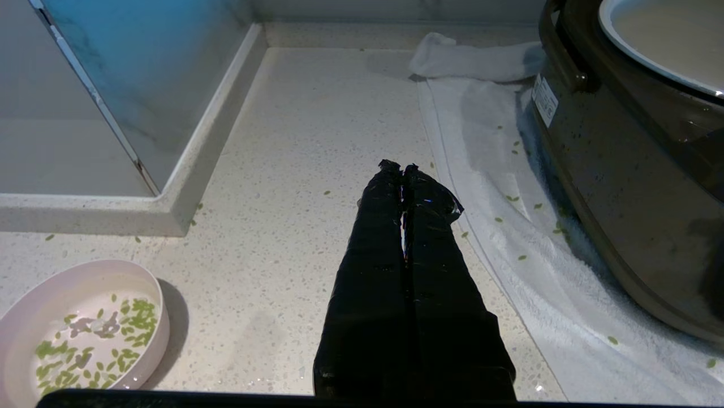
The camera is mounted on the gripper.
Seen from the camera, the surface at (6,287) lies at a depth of 13 inches.
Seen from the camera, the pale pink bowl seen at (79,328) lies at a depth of 12 inches.
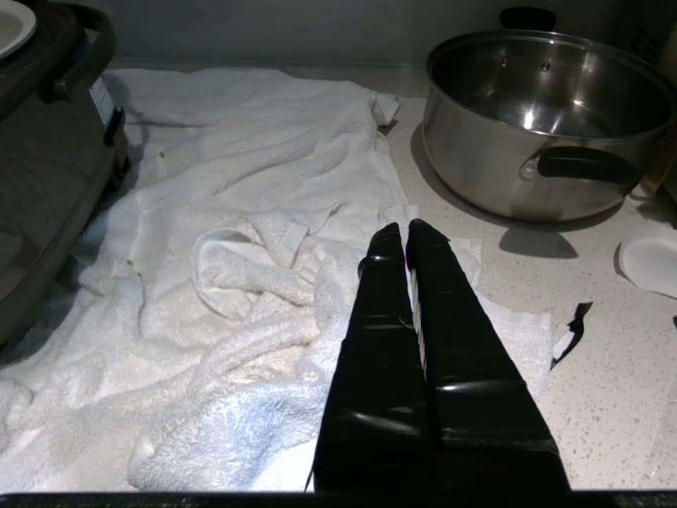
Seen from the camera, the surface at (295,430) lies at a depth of 10 inches.
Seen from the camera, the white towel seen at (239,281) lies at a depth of 15 inches.
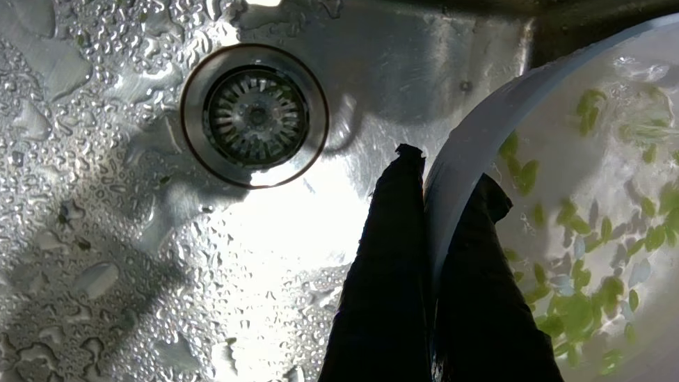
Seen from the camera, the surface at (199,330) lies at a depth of 17 inches.
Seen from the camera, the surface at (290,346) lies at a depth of 17 inches.
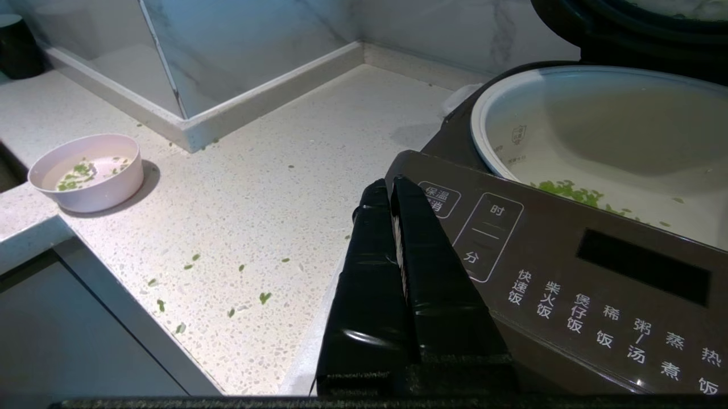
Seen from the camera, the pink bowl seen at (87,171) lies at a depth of 19 inches.
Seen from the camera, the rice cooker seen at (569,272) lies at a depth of 6 inches.
